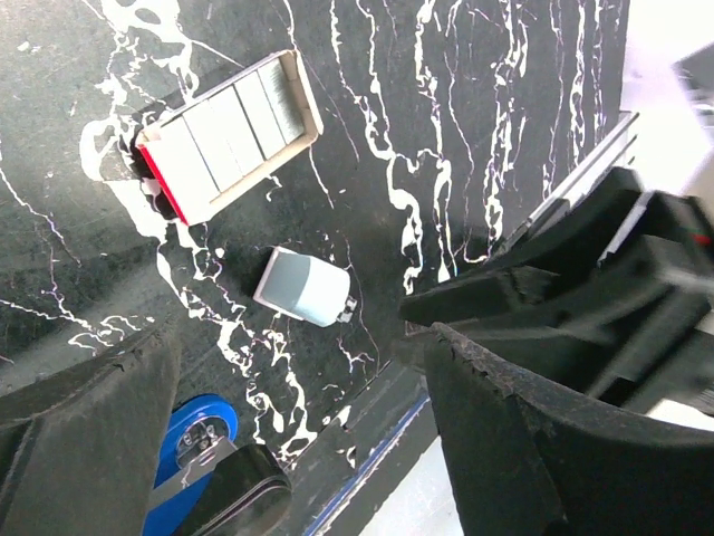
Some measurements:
What's the depth to the blue stapler at (196, 447)?
A) 7 cm
B) 12 cm
C) 21 cm
C) 21 cm
Is the point at (3, 149) farther from the camera than the point at (233, 300)?
A) Yes
B) No
B) No
What's the depth of the point at (560, 432) in this frame?
A) 4 cm
B) 7 cm
B) 7 cm
Using depth, how far is the point at (441, 419) from the blue stapler at (196, 447)?
A) 6 cm
B) 28 cm
C) 13 cm
C) 13 cm
Let me know the depth of the point at (474, 307).
A) 15 cm
B) 9 cm
C) 41 cm
D) 25 cm
D) 25 cm
Tell me how far into the scene the point at (608, 84) sits, measured from the camera.
A) 52 cm
B) 149 cm
C) 73 cm
D) 105 cm
A) 52 cm
